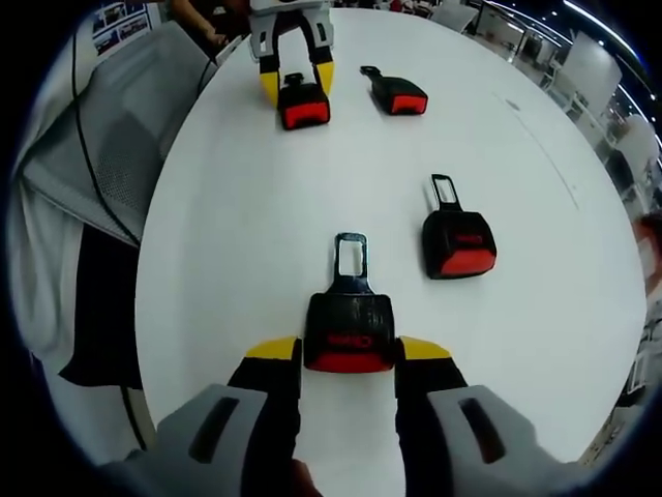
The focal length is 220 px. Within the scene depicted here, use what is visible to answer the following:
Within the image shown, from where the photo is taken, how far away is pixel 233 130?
0.213m

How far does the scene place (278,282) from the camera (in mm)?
147

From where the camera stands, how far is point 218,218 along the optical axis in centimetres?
16.6

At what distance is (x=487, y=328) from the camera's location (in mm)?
132

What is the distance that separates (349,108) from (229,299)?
242 mm

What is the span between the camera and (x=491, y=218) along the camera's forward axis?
0.170m

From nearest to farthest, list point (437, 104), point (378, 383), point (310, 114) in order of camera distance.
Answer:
point (378, 383), point (310, 114), point (437, 104)

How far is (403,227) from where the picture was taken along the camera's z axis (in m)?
0.164

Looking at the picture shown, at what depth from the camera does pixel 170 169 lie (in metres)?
0.193

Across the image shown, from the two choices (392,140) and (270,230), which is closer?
(270,230)

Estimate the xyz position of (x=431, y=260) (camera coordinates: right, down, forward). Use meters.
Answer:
(0.065, 0.009, 0.141)

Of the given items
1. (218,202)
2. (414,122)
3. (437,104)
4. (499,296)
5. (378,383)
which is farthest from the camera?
(437,104)

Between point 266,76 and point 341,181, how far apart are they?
0.157m

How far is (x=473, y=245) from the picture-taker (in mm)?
128

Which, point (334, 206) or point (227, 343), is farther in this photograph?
point (334, 206)

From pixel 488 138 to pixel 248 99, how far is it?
13.45 inches

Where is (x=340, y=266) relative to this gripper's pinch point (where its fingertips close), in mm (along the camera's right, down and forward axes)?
(-2, -49, 26)

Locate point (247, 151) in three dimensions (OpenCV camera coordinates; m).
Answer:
(-0.092, -0.099, 0.197)

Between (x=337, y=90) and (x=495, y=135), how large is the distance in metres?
0.240

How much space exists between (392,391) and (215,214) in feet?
0.634

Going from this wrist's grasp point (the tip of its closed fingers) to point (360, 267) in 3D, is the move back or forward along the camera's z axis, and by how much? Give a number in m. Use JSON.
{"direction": "forward", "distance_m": 0.026}

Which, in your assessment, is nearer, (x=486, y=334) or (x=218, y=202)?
(x=486, y=334)

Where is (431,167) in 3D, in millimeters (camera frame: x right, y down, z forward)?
(92, -79, 191)

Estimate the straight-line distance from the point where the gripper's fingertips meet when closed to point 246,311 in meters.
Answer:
0.070

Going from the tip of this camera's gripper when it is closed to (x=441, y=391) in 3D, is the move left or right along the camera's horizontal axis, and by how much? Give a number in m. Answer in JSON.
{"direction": "right", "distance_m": 0.032}

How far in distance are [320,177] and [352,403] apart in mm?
175

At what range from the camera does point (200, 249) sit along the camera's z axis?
15.5cm
